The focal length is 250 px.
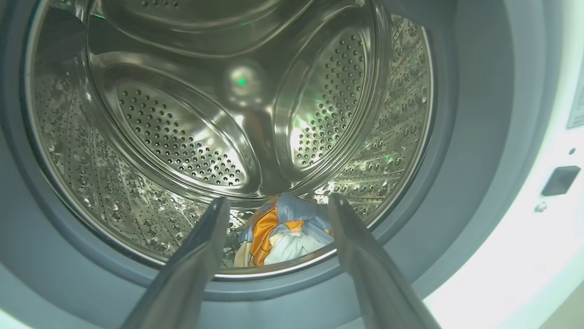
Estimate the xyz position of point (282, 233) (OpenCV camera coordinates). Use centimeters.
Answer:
(-1.4, 9.2, 33.9)

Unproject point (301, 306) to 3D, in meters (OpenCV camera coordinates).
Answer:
(0.008, 0.128, 0.228)

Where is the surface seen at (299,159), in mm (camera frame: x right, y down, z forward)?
(14, -10, 508)

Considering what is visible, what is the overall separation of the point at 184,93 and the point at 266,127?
0.475 feet

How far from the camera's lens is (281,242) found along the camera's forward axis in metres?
0.332

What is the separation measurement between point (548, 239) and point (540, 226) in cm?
1.6

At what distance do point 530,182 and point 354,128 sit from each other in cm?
35.2

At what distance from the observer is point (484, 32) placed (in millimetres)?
114

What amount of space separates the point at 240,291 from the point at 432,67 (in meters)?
0.252

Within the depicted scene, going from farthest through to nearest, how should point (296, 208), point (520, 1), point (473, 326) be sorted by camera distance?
point (296, 208)
point (473, 326)
point (520, 1)

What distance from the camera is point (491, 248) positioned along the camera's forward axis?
0.611ft

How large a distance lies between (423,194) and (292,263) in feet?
0.519

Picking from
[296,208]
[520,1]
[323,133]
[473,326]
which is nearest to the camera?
[520,1]

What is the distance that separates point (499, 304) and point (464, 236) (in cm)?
9.6

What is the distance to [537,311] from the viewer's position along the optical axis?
0.221m

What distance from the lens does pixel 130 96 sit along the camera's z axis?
15.18 inches

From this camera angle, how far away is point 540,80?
0.118 m

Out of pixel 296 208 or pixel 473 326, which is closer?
pixel 473 326

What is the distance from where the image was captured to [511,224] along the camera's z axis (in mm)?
176

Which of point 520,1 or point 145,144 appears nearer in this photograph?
point 520,1

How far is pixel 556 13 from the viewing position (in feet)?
0.336

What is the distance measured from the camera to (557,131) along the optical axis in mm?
141

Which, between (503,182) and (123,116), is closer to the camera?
(503,182)
